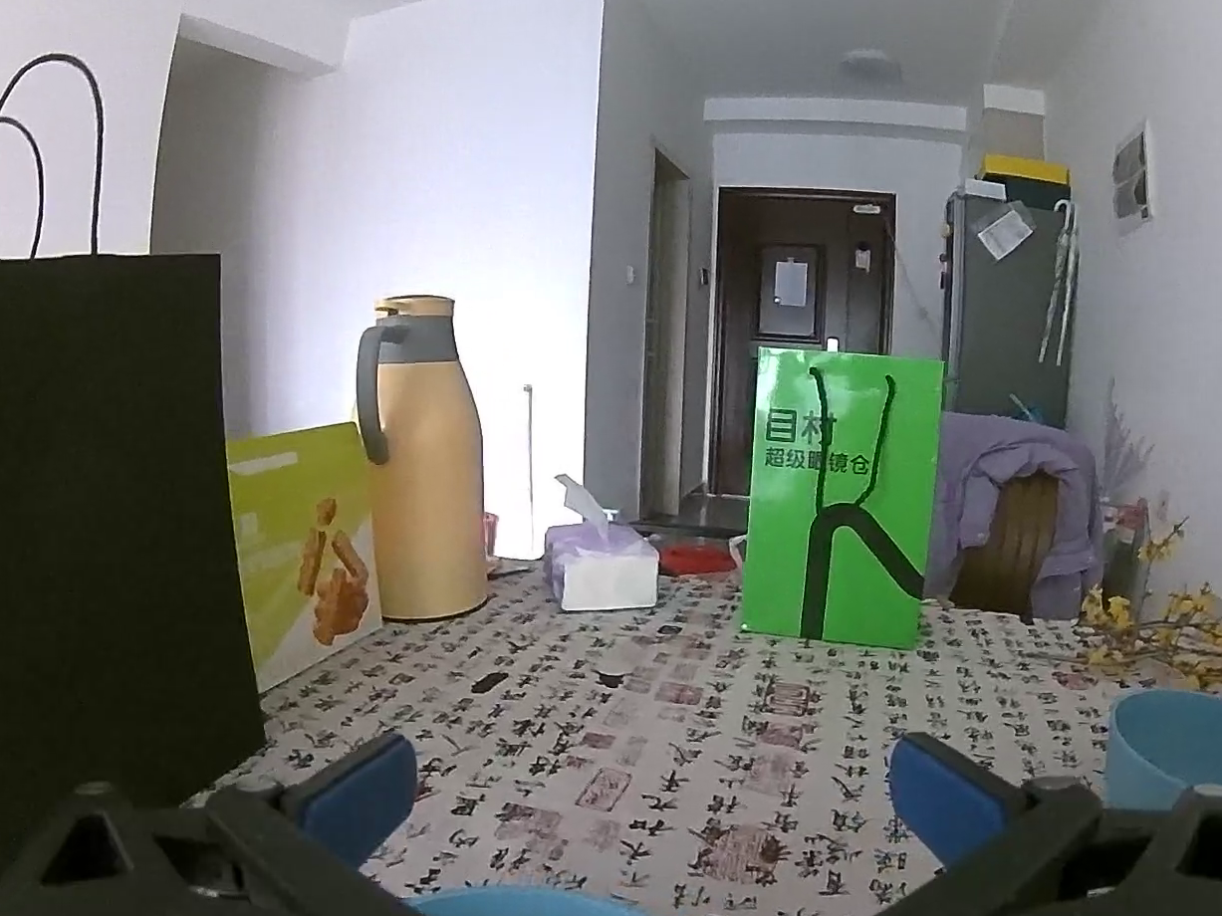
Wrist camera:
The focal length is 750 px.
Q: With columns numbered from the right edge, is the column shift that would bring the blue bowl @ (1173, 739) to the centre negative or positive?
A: positive
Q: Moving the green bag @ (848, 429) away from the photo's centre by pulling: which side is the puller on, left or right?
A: right
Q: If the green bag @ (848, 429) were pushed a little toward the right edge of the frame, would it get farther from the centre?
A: yes
